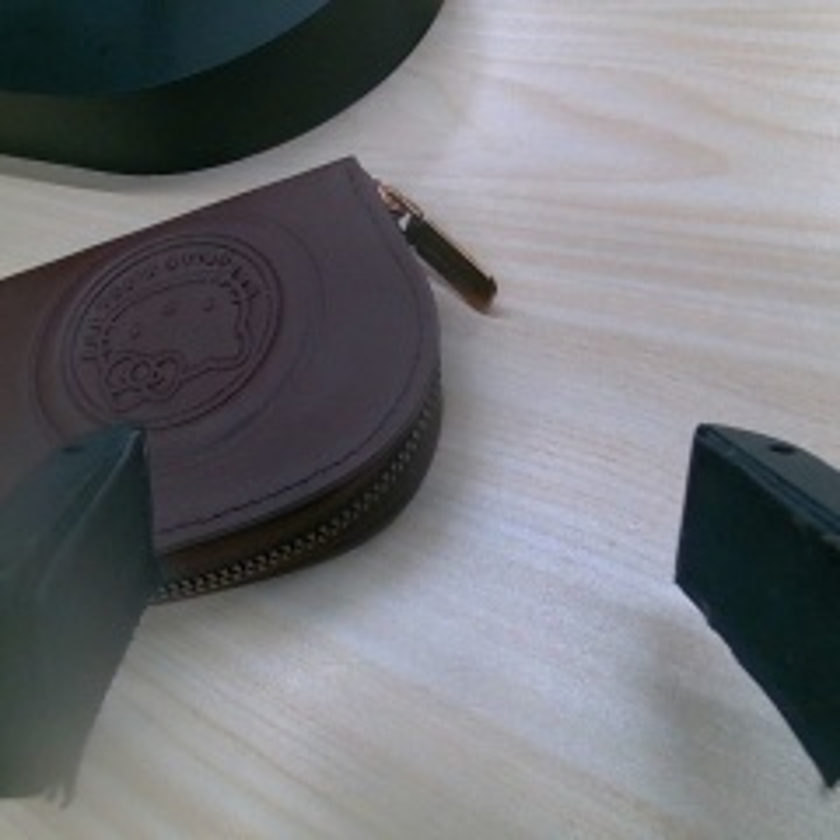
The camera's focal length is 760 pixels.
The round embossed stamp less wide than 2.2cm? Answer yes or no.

No.

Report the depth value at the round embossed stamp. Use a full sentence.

The round embossed stamp lies at roughly 15.7cm from the camera.

